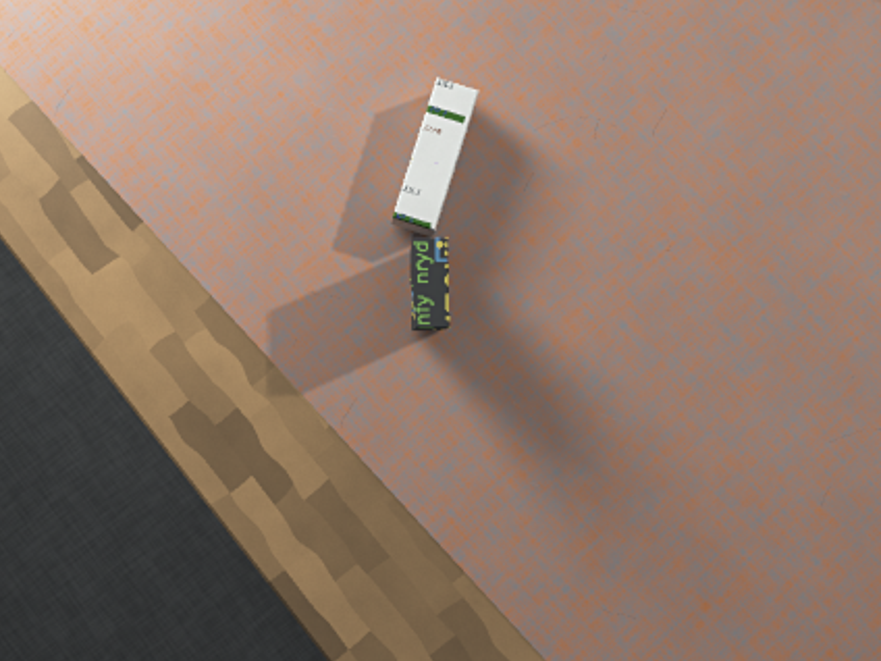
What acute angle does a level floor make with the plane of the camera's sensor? 4°
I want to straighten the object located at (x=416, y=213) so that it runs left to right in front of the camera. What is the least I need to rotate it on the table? 73°
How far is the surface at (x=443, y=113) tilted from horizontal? 0°
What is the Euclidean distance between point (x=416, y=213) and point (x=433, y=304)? 5 cm
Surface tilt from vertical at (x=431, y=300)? 90°
